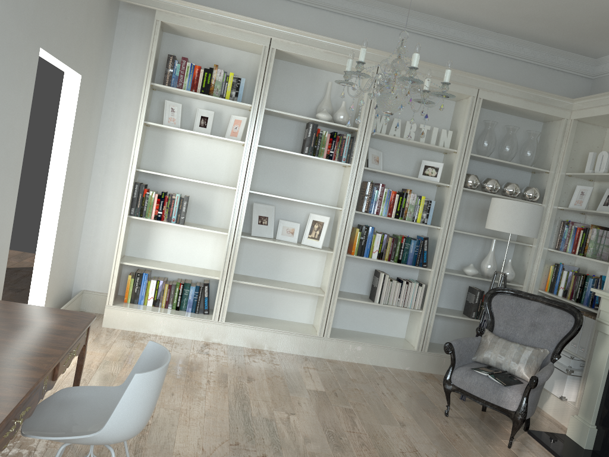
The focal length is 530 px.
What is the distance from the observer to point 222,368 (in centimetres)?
414

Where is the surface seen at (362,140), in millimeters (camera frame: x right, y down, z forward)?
(519, -791, 4722)

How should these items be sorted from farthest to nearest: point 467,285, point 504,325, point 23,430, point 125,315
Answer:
1. point 467,285
2. point 125,315
3. point 504,325
4. point 23,430

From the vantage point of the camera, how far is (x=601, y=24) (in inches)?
175

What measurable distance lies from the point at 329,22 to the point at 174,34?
1430 mm

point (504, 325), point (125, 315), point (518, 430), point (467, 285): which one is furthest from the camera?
point (467, 285)

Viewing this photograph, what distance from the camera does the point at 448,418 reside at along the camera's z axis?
13.2ft

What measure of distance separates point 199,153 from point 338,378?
2.36 meters

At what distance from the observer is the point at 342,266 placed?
482cm

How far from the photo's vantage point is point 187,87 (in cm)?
460

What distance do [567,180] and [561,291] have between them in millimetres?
1061

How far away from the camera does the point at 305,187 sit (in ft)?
16.6

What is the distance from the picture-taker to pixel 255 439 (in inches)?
123

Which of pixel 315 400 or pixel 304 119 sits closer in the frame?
pixel 315 400

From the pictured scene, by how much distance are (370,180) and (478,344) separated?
1.85 meters

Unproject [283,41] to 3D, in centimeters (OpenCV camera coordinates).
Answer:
(-18, -160, 452)

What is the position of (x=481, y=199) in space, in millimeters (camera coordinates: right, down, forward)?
(1800, -300, 5366)

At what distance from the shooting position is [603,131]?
505 cm

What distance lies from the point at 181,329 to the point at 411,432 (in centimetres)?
215

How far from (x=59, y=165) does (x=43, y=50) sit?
1055 millimetres

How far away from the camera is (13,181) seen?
9.79 feet

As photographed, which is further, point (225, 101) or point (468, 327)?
point (468, 327)

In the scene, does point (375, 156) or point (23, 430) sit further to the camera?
point (375, 156)
